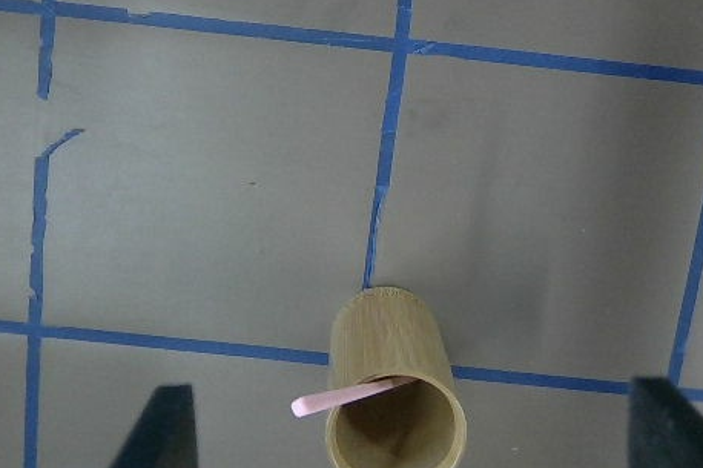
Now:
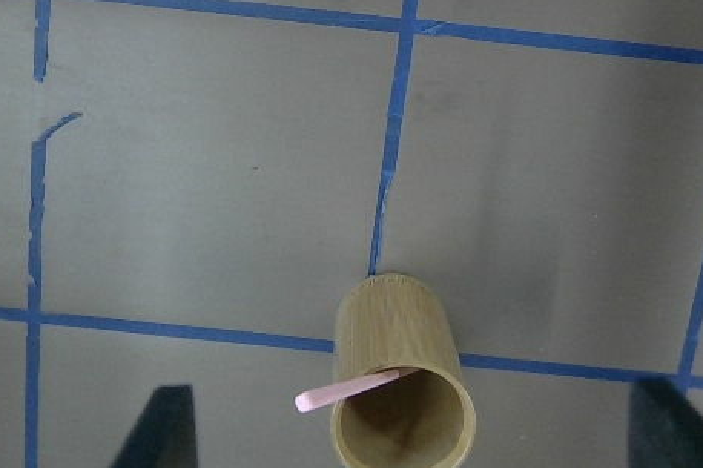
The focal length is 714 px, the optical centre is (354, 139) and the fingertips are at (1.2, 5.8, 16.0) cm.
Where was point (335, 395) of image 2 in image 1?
[330, 401]
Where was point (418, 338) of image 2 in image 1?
[411, 349]
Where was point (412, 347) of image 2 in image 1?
[405, 357]
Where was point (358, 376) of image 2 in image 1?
[352, 385]
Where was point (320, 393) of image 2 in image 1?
[315, 399]
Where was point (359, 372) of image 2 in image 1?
[354, 381]
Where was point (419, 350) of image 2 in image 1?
[412, 361]
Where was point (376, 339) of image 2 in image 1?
[370, 350]
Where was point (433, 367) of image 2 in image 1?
[426, 376]
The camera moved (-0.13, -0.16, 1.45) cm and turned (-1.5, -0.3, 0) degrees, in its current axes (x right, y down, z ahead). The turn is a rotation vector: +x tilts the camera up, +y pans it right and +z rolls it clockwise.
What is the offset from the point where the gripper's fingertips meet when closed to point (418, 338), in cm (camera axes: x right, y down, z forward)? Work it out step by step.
In image 1: (411, 349)
Lens distortion: small
Without the rotation = (411, 349) rotated by (1.5, 0.3, 0) degrees = (414, 329)
Disparity in y = 329 - 338 = -9 px, too small to triangulate
Depth by eye ≈ 41.7 cm
Right of the camera = (x - centre x) · depth / focal length = (418 - 354) · 41.7 / 714 = 3.7 cm
Down from the camera = (y - centre y) · depth / focal length = (338 - 139) · 41.7 / 714 = 11.6 cm
Offset = (right, down, depth) - fingertips = (3.7, 11.6, 41.7) - (1.2, 5.8, 16.0) = (2.5, 5.8, 25.7) cm
If I closed now, would that point be between the fingertips? no
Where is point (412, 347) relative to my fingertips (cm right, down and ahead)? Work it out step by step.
In image 1: (405, 357)
Lens distortion: small
Without the rotation = (405, 357) rotated by (1.5, 0.3, 0) degrees = (408, 337)
Disparity in y = 337 - 347 = -10 px
Pixels from centre = 337 - 139 = 198 px
Depth = (focal length · move down - pixels from centre · move ahead) / disparity = (714 · (-0.16) - 198 · 1.45) / (-10) = (-114.24 - 287.1) / (-10) = -401.34 / (-10) = 40.1 cm
Right of the camera = (x - centre x) · depth / focal length = (412 - 354) · 40.1 / 714 = 3.3 cm
Down from the camera = (y - centre y) · depth / focal length = (347 - 139) · 40.1 / 714 = 11.7 cm
Offset = (right, down, depth) - fingertips = (3.3, 11.7, 40.1) - (1.2, 5.8, 16.0) = (2.1, 5.9, 24.1) cm
If I closed now, would that point be between the fingertips? no
